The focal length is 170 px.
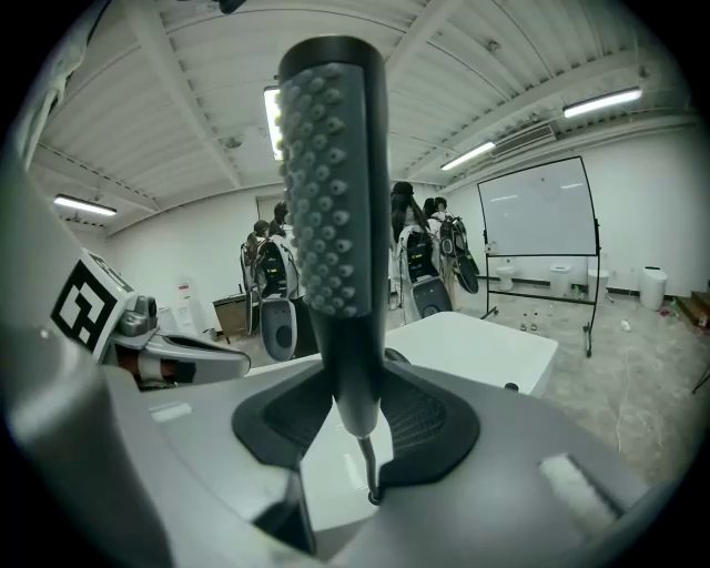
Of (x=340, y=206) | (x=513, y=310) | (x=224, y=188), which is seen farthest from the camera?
(x=224, y=188)

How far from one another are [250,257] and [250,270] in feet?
0.38

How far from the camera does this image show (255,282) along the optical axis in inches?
41.57

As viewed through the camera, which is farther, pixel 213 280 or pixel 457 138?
pixel 213 280

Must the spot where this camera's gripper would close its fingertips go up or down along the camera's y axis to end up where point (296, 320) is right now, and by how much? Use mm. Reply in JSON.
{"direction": "down", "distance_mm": 211}

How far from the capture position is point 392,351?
0.934 feet

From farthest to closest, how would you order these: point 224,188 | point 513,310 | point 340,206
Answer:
point 224,188 → point 513,310 → point 340,206

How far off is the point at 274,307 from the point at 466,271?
1767 millimetres

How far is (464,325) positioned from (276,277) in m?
1.23

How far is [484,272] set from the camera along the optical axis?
3.21 meters

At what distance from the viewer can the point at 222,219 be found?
247.6 cm

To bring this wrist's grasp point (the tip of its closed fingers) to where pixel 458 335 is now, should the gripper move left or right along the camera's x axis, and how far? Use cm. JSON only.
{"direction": "right", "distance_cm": 54.6}

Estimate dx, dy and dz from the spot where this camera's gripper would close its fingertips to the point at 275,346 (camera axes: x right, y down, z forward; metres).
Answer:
(-0.569, 0.401, 0.959)

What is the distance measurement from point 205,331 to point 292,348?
9.088 feet

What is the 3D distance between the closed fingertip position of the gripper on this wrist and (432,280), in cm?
125.5

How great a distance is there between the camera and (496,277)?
9.849 ft

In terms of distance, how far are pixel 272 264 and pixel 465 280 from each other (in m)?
1.71

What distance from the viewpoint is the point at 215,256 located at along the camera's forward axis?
249.0cm

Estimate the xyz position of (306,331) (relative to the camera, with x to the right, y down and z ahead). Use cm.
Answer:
(-36.5, 35.1, 114.4)

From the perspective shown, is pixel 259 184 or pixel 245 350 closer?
pixel 245 350

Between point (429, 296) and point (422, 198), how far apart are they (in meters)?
3.56

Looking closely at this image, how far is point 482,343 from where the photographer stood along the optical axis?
0.69 meters

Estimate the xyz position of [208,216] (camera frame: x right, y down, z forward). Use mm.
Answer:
(-2769, -1204, 2373)

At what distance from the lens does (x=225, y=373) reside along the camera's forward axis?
114 mm

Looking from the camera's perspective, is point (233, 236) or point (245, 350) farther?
point (233, 236)

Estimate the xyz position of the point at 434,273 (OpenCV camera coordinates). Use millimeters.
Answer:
(593, -66, 1238)

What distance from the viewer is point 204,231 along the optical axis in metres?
2.38
